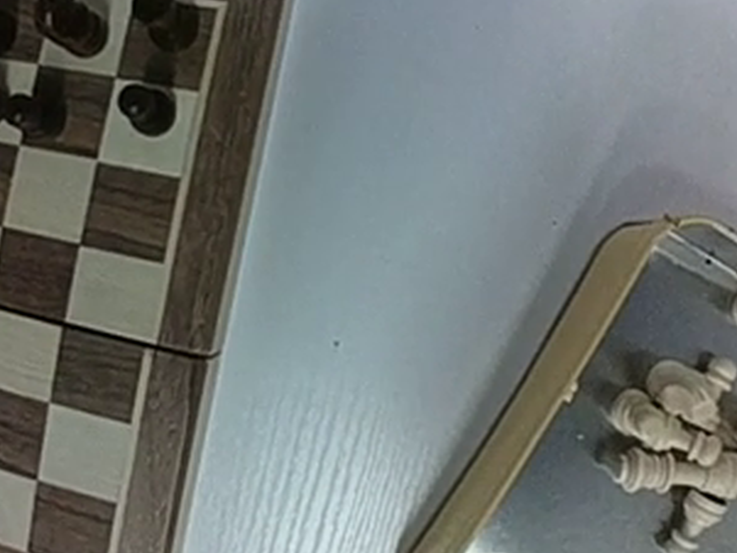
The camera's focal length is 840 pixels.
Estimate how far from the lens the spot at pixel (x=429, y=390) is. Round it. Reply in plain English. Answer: The spot at pixel (x=429, y=390) lies at roughly 0.30 m from the camera.
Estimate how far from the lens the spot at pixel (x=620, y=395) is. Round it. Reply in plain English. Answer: The spot at pixel (x=620, y=395) lies at roughly 0.29 m from the camera.
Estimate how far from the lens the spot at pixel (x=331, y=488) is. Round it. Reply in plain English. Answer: The spot at pixel (x=331, y=488) lies at roughly 0.30 m from the camera.
